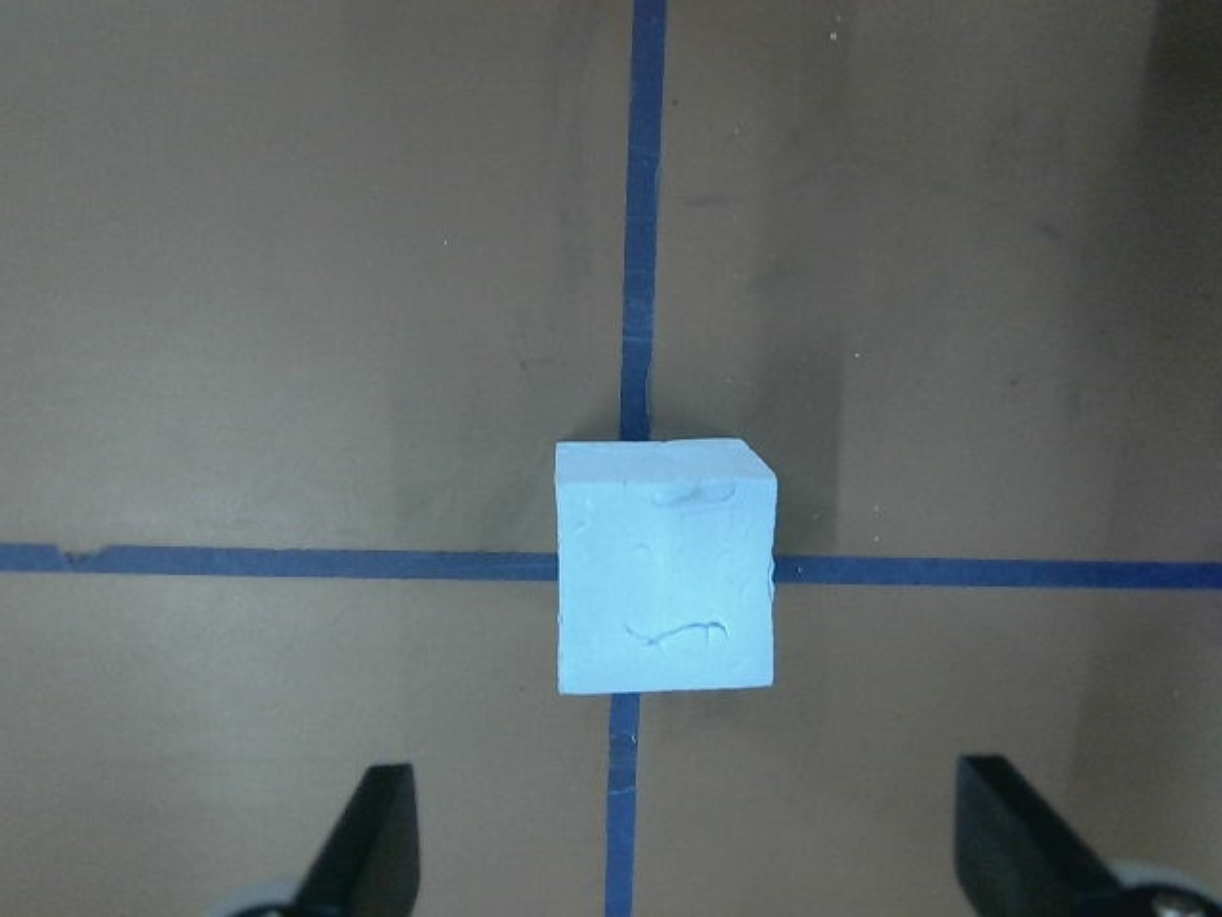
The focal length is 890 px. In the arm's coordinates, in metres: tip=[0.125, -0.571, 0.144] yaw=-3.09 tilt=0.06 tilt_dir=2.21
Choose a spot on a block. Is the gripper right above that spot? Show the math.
Block: pixel (669, 524)
Going straight down, the gripper lands at: (649, 622)
Offset right in the picture ≈ 0.006 m
Offset up in the picture ≈ 0.027 m
Picture right, in the arm's axes = (cos(yaw), sin(yaw)) = (cos(-3.09), sin(-3.09)) = (-0.999, -0.052)
Picture up, in the arm's axes = (-sin(yaw), cos(yaw)) = (0.052, -0.999)
Move = offset right * picture right + offset up * picture up = 0.006 * (-0.999, -0.052) + 0.027 * (0.052, -0.999) = (-0.005, -0.027) m
Target = tip + move = (0.125, -0.571) + (-0.005, -0.027) = (0.120, -0.598) m
Distance to move = sqrt((-0.005)^2 + (-0.027)^2) = 0.027 m
Lined up (within 0.02 m)? 0.027 >= 0.02, so no
